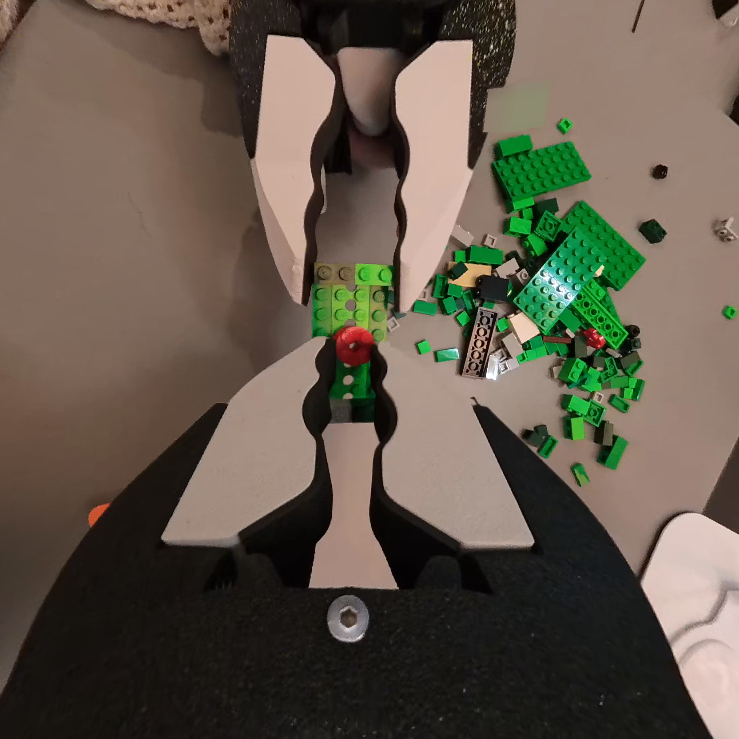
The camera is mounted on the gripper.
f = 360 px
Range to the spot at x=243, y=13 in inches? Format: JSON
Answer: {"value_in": 4.9}
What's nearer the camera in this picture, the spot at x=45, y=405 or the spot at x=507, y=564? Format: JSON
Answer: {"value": "spot at x=507, y=564"}
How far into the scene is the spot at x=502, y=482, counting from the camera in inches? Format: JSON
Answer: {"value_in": 3.0}
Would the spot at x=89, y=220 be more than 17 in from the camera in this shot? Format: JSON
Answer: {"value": false}
